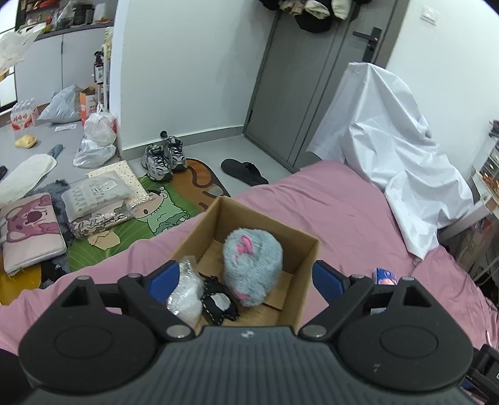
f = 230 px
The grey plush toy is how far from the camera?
28.6 cm.
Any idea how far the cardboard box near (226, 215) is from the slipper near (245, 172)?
91.4 cm.
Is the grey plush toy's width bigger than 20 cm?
No.
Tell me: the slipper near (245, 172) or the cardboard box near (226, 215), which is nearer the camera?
The cardboard box.
